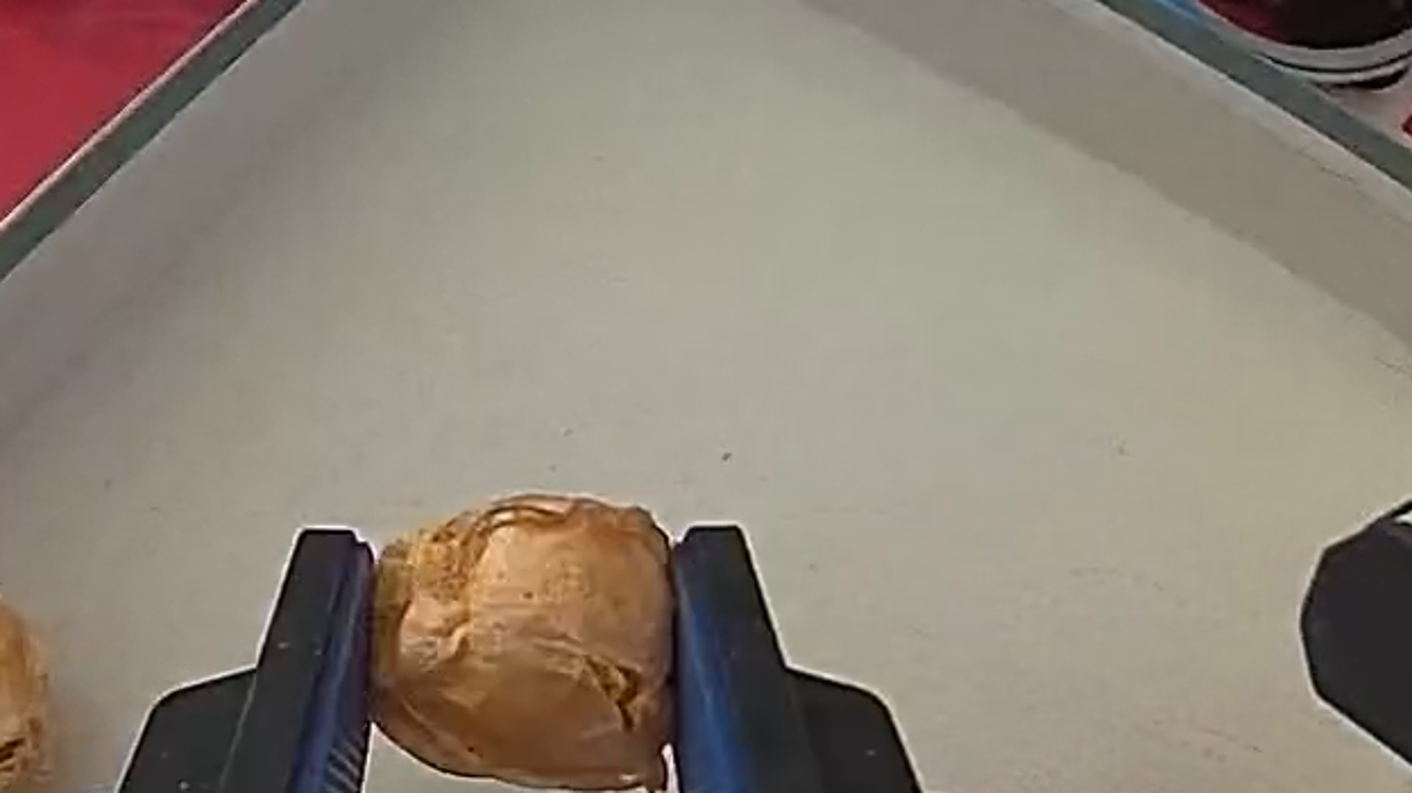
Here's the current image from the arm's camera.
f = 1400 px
The real width of the wrinkled tan walnut at (515, 617) is roughly 2.4 centimetres.
Between the tray and the wrinkled tan walnut at (515, 617), the one lying at greater depth is the tray.
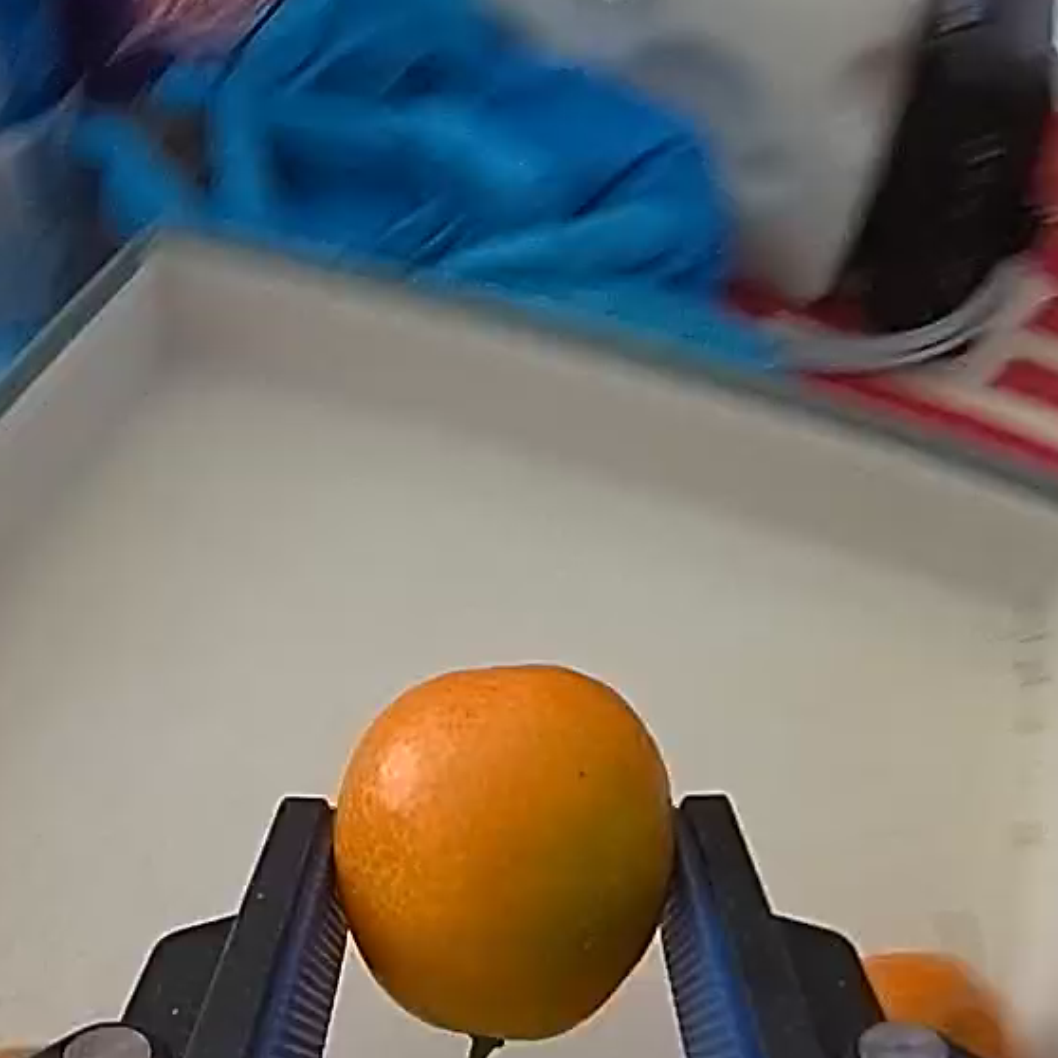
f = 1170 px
The real width of the orange at (510, 801) is roughly 3.2 centimetres.
Between the white tray and the orange at (510, 801), the one lying at greater depth is the white tray.
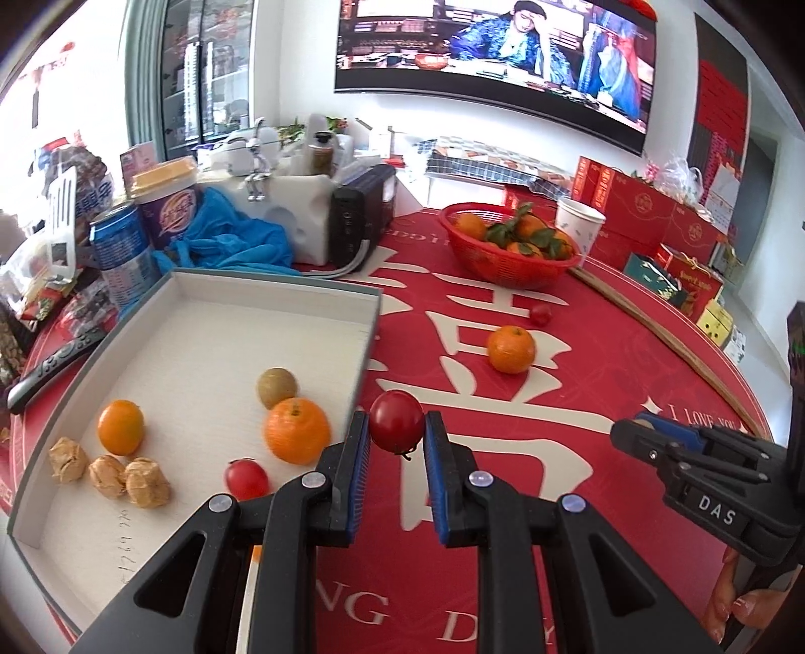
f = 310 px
The real width of the small red tomato at (395, 414) is roughly 2.0 centimetres.
Between the small red tomato at (395, 414) and the orange at (295, 427), the one lying at greater depth is the orange.
